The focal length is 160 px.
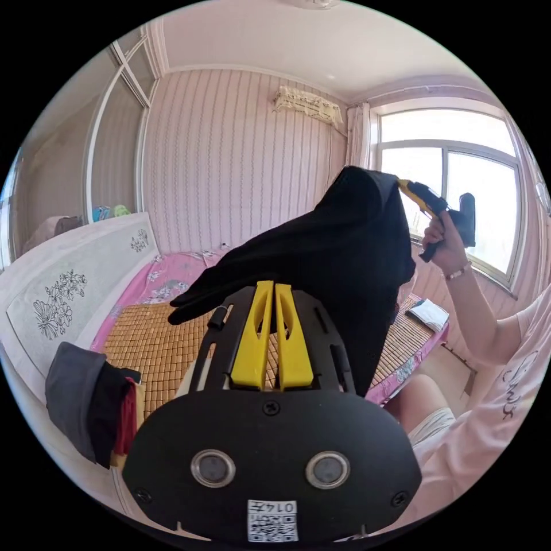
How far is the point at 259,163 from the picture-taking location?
1642 mm

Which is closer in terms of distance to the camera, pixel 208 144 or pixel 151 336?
pixel 151 336

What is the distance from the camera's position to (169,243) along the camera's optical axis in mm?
1660

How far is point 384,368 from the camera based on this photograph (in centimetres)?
50.4

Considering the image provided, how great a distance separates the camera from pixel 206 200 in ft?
5.347

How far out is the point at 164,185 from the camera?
135.5cm

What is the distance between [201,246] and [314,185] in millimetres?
1713

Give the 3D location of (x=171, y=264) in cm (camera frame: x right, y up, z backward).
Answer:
(-104.2, 15.8, -137.6)

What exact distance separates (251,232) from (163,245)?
1.117 metres

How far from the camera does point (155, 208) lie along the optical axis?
1424 millimetres

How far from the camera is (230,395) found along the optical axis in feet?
0.160

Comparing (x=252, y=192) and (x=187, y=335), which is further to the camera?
(x=252, y=192)

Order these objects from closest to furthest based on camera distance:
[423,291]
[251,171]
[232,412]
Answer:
[232,412], [423,291], [251,171]

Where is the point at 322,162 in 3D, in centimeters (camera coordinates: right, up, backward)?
(63.6, 168.0, -187.2)

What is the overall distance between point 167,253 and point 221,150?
1368mm

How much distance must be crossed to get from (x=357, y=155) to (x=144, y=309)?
111.17 inches

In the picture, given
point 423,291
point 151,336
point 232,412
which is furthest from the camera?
point 423,291

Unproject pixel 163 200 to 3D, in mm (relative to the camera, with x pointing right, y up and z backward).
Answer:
(-1293, 917, -1425)

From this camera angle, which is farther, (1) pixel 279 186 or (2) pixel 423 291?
(1) pixel 279 186

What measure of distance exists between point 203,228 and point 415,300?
7.336 ft

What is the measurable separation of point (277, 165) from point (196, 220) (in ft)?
3.937

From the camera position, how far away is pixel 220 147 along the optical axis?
4.572 feet

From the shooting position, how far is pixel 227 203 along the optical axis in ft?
5.691
